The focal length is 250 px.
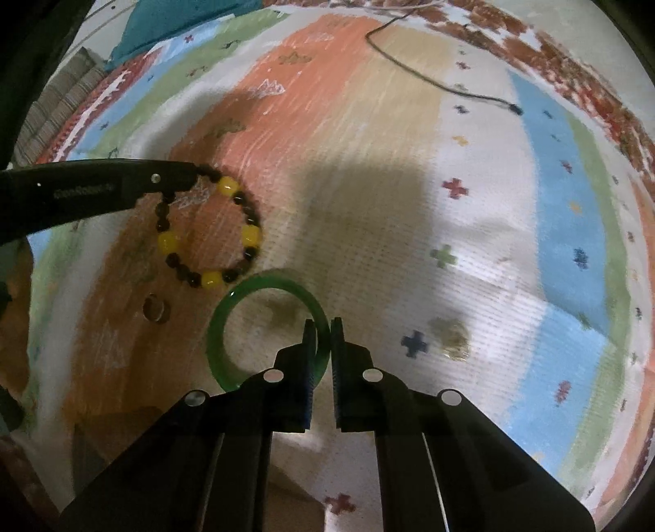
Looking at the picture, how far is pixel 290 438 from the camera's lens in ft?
0.39

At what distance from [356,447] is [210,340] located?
105 millimetres

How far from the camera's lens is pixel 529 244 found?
0.14 meters

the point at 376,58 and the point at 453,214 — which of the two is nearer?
the point at 453,214

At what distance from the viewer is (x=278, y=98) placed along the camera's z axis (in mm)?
190

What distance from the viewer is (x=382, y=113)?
18.1 centimetres

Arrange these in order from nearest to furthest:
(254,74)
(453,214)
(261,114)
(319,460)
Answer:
(319,460) < (453,214) < (261,114) < (254,74)

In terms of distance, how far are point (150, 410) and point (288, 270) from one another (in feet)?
0.45

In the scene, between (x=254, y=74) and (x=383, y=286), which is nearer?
(x=383, y=286)

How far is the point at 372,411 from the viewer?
0.219ft

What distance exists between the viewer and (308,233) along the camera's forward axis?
0.498 feet

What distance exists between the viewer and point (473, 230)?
5.73 inches

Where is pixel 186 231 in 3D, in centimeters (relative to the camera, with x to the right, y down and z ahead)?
(-9.7, -2.5, 15.4)

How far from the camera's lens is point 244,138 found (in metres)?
0.17

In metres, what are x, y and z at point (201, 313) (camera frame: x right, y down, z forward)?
(-0.076, 0.028, 0.139)

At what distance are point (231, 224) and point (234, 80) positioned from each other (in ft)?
0.61

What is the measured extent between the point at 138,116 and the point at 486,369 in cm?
41.9
